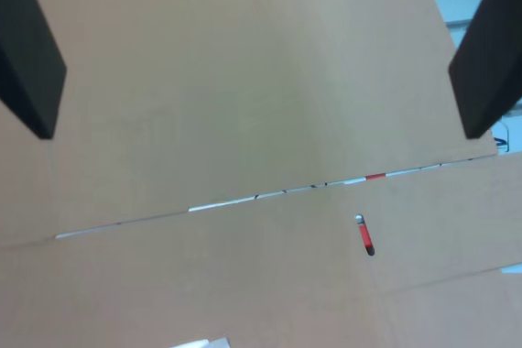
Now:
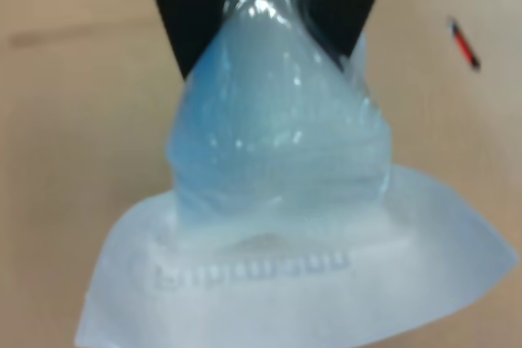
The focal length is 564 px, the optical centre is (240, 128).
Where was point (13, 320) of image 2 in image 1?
out of view
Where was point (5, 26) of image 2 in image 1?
[50, 222]
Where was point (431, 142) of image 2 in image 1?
[324, 314]
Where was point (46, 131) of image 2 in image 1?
[73, 303]
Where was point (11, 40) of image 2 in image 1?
[53, 233]
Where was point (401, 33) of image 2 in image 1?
[318, 223]
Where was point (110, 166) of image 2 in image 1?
[111, 329]
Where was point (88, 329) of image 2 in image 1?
out of view
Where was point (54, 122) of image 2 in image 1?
[78, 296]
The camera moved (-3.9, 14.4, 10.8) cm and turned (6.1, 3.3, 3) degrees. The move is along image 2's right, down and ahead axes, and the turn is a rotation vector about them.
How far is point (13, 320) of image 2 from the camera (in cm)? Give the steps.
Same point in image 1: out of view, so can't triangulate
Depth ≈ 17.8 cm
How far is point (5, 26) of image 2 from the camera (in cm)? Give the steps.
Same point in image 1: (50, 222)
Lens distortion: small
Without the rotation = (50, 222) rotated by (-6.1, -3.3, -3) degrees = (15, 299)
Shift in y = 299 - 26 = 273 px
Pixels from centre = 299 - 128 = 171 px
Depth = (focal length × move down - pixels from centre × move ahead) / shift = (564 × 14.4 - 171 × 10.8) / 273 = (8121.6 - 1846.8) / 273 = 6274.8 / 273 = 23.0 cm
